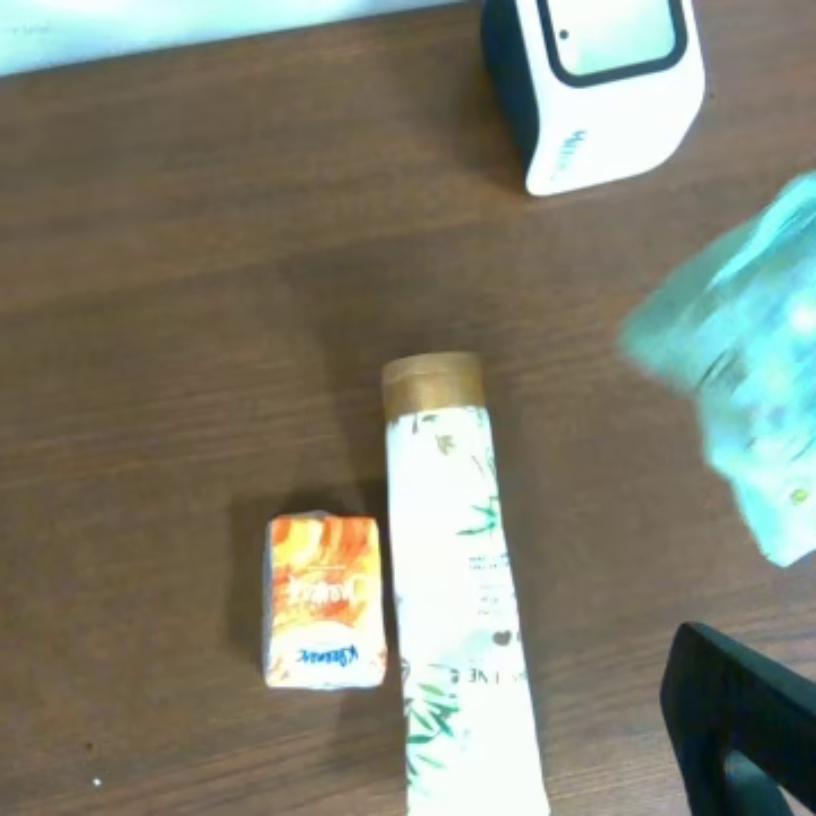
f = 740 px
In the frame, is the small orange packet at [327, 653] to the right or to the left of the teal packet at [805, 320]?
Answer:
Left
With respect to the teal packet at [805, 320], does the small orange packet at [327, 653] appear down or up in the frame?
Answer:
Down
Advancing 14 centimetres: do the gripper fingertips pass the small orange packet at [327, 653]? (Y/N)
Answer:
N
The teal packet at [805, 320] is the goal; which way does the small orange packet at [327, 653] move relative to the camera: farther or closer?
Answer:
Closer
